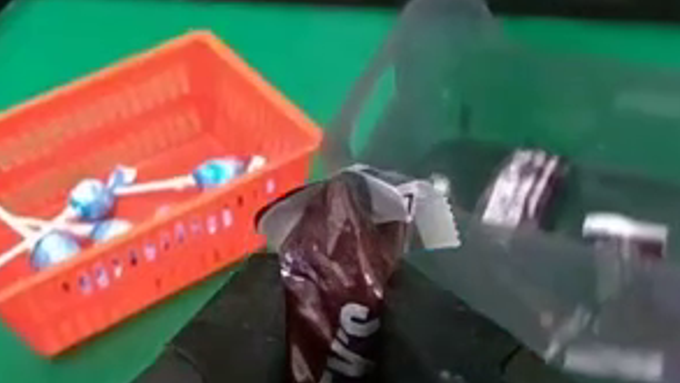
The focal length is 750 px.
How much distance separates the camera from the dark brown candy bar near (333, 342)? About 0.092 meters.
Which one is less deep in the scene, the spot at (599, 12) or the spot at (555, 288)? The spot at (555, 288).
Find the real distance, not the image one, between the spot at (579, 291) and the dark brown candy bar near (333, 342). About 0.171 meters.
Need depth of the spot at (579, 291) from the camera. About 0.246 meters.
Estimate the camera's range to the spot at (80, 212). About 0.341 meters.
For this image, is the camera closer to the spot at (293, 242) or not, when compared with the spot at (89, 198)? Yes.
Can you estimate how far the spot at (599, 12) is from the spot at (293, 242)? About 0.401 meters.
